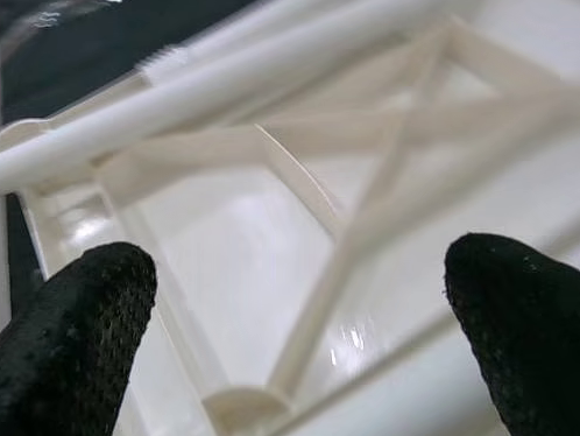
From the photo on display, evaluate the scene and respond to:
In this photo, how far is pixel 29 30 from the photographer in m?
0.502

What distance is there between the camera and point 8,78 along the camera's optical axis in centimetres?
46.3

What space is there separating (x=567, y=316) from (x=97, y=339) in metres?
0.069

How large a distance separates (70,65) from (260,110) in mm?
238

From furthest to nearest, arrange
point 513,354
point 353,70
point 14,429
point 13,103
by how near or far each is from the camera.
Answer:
point 13,103 → point 353,70 → point 513,354 → point 14,429

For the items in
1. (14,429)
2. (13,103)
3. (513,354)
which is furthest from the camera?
(13,103)

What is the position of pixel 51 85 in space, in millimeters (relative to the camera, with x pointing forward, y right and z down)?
(435, -226, -126)

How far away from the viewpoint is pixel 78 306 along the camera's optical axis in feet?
0.225

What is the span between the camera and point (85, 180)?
305 mm

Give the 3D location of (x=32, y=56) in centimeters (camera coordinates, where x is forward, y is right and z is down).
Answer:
(47.3, -26.7, -16.7)

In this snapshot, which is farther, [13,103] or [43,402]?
[13,103]

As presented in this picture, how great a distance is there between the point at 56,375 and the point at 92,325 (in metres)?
0.011

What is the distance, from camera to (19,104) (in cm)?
43.3

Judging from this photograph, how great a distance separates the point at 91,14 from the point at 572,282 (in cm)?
53.4

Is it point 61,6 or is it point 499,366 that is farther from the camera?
point 61,6

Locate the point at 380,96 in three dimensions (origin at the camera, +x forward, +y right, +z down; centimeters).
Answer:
(30.6, 5.8, -7.8)

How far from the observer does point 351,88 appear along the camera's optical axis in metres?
0.315

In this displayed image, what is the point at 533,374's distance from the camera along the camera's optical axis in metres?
0.073

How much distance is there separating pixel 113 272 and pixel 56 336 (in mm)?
20

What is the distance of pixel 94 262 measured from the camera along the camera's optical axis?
8.3cm

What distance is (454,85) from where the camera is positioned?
0.306m
